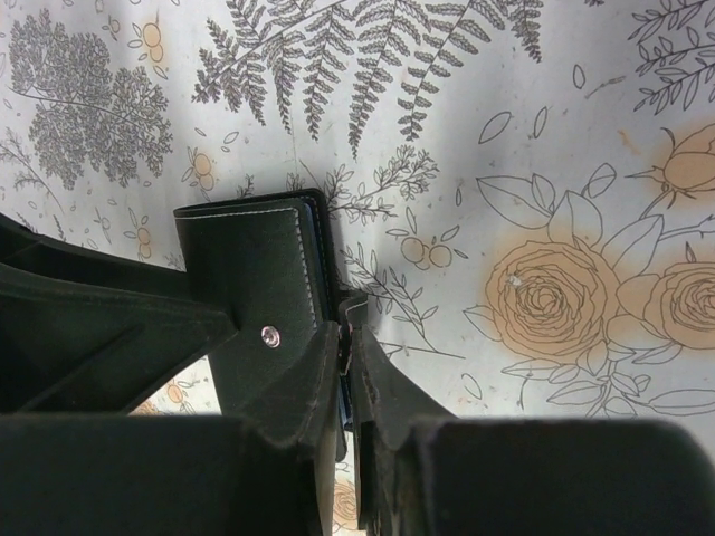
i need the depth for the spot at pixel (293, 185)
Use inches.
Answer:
7.6
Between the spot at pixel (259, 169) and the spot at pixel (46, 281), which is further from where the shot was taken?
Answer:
spot at pixel (259, 169)
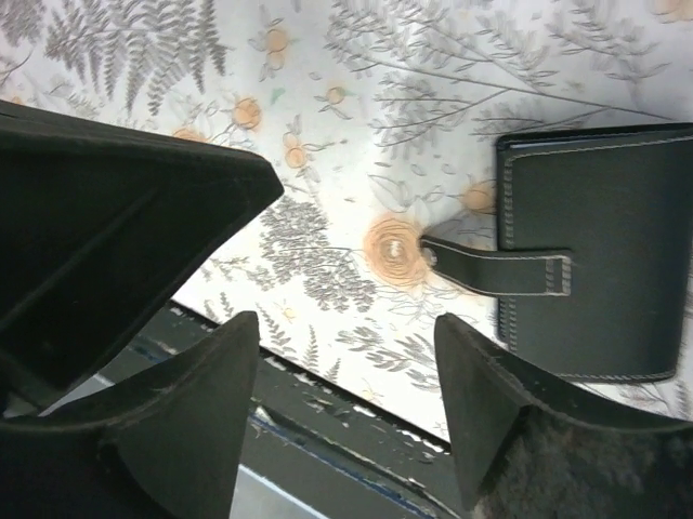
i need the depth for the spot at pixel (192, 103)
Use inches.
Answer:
11.1
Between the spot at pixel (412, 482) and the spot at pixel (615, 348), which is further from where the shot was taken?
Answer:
spot at pixel (412, 482)
